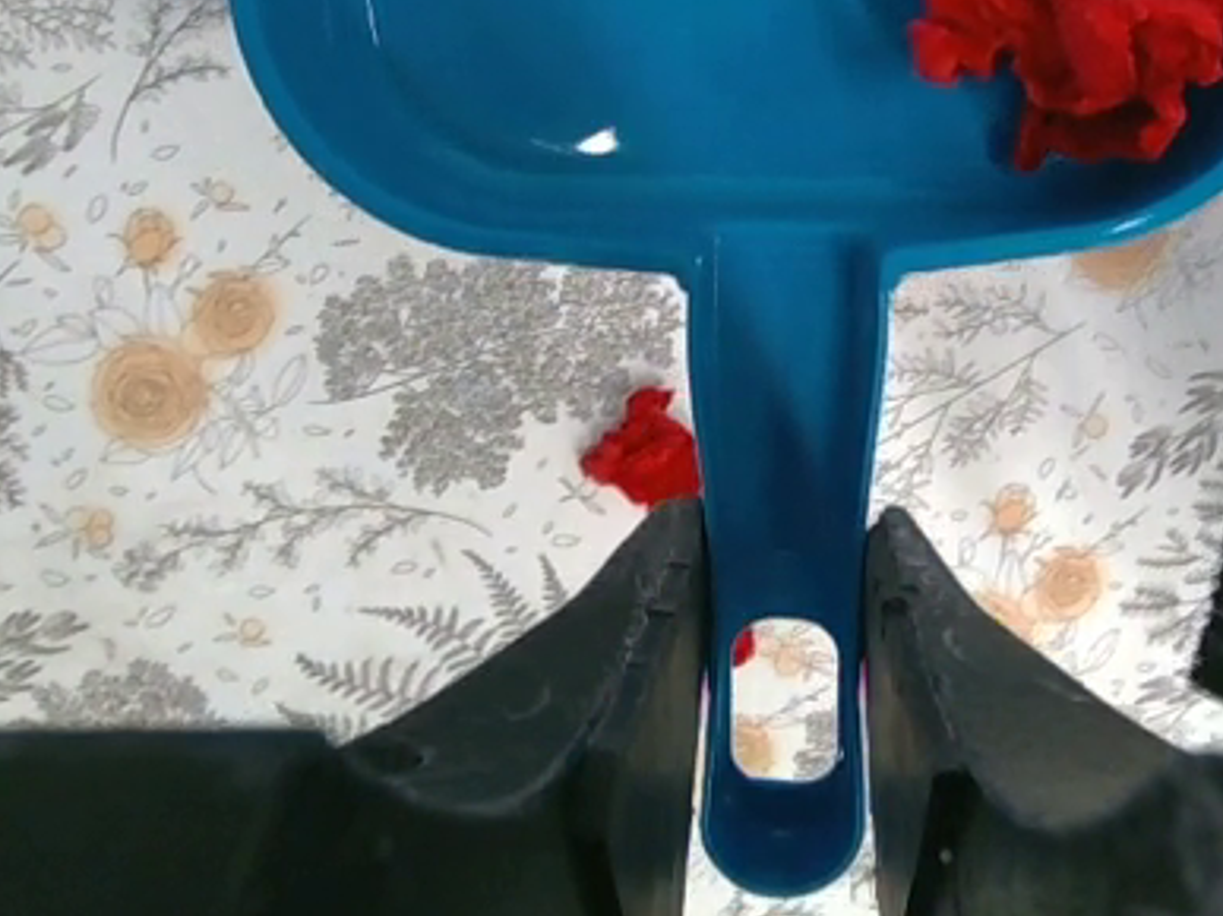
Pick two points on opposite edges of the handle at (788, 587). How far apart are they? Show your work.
Physical size ≈ 7.8 cm
Endpoints: (788, 232), (788, 895)
Size in the image = 895 − 232 = 663 px
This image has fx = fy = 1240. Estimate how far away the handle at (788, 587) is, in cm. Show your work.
Distance = focal length × physical size ÷ size in the image = 1240 × 7.8 ÷ 663 = 14.6 cm
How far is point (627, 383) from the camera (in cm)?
46.3
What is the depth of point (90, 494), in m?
0.438
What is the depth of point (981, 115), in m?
0.147
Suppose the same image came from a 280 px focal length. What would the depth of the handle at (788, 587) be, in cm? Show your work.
Distance = focal length × physical size ÷ size in the image = 280 × 7.8 ÷ 663 = 3.3 cm
